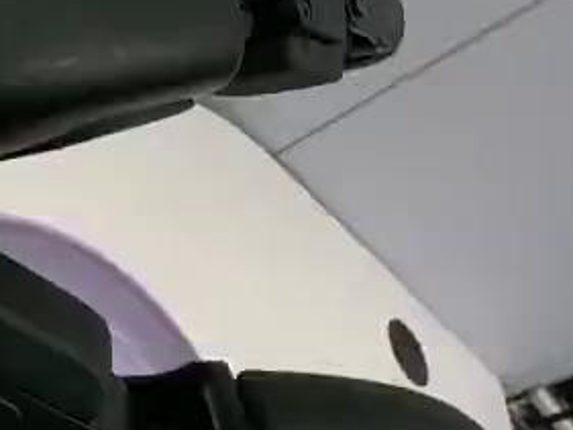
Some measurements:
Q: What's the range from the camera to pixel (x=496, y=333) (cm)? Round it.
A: 67 centimeters.
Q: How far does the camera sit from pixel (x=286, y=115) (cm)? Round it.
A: 53 centimeters.
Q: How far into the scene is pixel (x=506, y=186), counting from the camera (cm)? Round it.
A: 57 centimeters.
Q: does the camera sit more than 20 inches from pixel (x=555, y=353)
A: Yep.
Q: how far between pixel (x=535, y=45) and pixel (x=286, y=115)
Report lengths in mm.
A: 159 millimeters.
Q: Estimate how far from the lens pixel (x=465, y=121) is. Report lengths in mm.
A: 536 millimeters.
